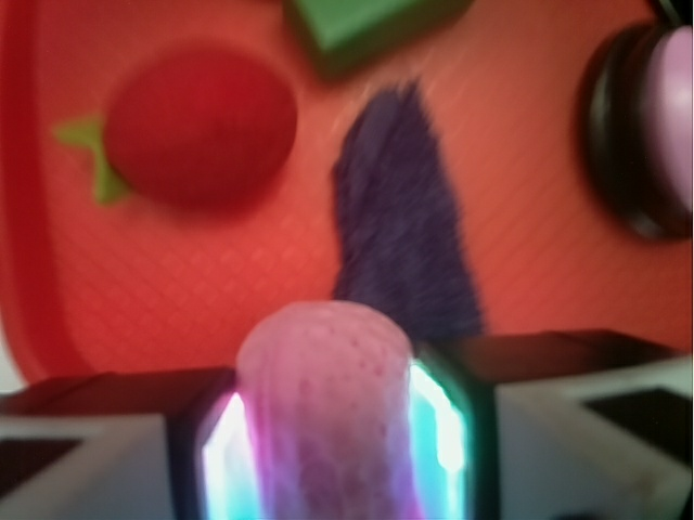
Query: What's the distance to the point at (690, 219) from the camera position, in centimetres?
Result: 10.9
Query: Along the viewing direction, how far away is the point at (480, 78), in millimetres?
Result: 125
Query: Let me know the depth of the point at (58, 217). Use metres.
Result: 0.127
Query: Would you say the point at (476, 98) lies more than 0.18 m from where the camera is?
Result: no
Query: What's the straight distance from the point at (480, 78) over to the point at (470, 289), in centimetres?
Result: 7.7
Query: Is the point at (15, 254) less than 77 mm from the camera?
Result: no
